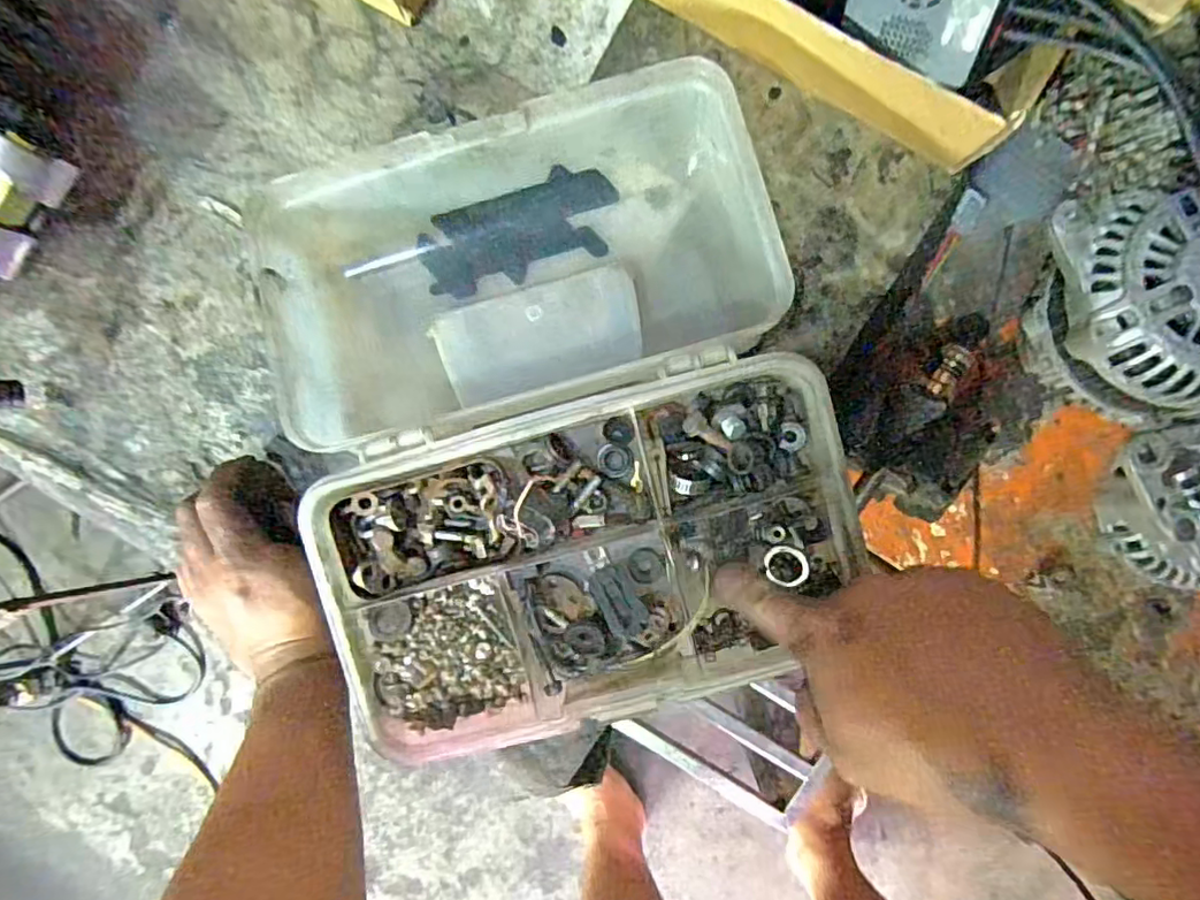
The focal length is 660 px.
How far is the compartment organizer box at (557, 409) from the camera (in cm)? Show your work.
Opposite edges: (463, 125), (638, 716)
True span ≈ 36.1 cm
Span in pixels = √((638 - 463)² + (716 - 125)²) = 616 px
Distance = focal length × true span / span in pixels = 660 × 36.1 / 616 = 38.7 cm
